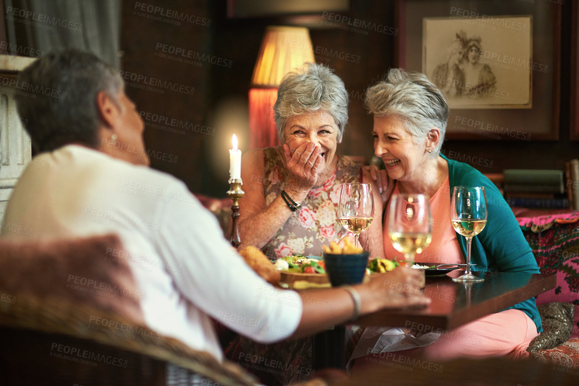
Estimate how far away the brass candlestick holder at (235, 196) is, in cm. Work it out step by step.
Opposite edges: (235, 182), (235, 248)
Physical size ~ 15.6 cm
Size in the image = 248 - 182 = 66 px
Focal length ~ 1200 px
Depth = focal length * physical size / size in the image = 1200 * 15.6 / 66 = 283.6 cm
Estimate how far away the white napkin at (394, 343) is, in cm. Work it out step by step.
Opposite edges: (350, 356), (441, 331)
Physical size ~ 23.3 cm
Size in the image = sqrt((441 - 350)**2 + (356 - 331)**2) = 94 px
Depth = focal length * physical size / size in the image = 1200 * 23.3 / 94 = 297.4 cm
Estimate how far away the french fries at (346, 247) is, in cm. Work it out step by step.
Opposite edges: (322, 249), (362, 249)
Physical size ~ 8.5 cm
Size in the image = 362 - 322 = 40 px
Depth = focal length * physical size / size in the image = 1200 * 8.5 / 40 = 255.0 cm
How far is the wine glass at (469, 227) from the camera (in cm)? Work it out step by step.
Opposite edges: (469, 186), (469, 282)
Physical size ~ 21.8 cm
Size in the image = 282 - 186 = 96 px
Depth = focal length * physical size / size in the image = 1200 * 21.8 / 96 = 272.5 cm
